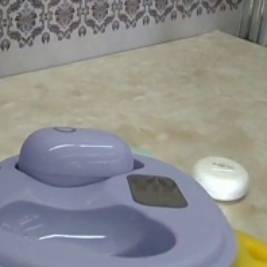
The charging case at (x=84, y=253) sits 6.5 cm from the camera.
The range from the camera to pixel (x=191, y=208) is 8.2 cm.
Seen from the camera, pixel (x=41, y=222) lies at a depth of 7.9 cm.
